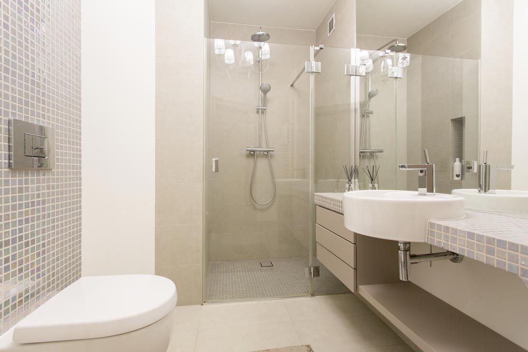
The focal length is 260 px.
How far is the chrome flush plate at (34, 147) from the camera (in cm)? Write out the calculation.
Edge pixels: (28, 121), (28, 170)
Actual span ≈ 20.4 cm
Apparent span = 170 − 121 = 49 px
Distance from the camera = focal length × actual span / apparent span = 260 × 20.4 / 49 = 108.2 cm
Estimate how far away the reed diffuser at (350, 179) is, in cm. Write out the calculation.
Edge pixels: (349, 165), (351, 190)
Actual span ≈ 19.3 cm
Apparent span = √((351 − 349)² + (190 − 165)²) = 25 px
Distance from the camera = focal length × actual span / apparent span = 260 × 19.3 / 25 = 200.7 cm
